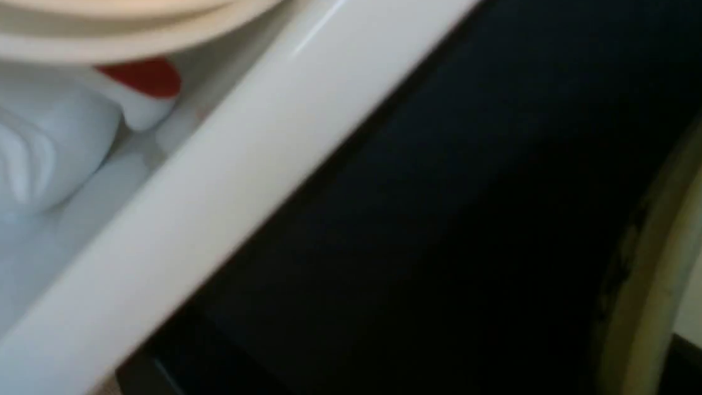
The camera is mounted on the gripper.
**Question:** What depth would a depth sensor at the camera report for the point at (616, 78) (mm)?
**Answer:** 155 mm

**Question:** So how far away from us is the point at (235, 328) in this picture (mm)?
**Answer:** 165 mm

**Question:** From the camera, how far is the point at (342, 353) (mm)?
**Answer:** 168 mm

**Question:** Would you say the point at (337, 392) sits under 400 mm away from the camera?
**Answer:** yep

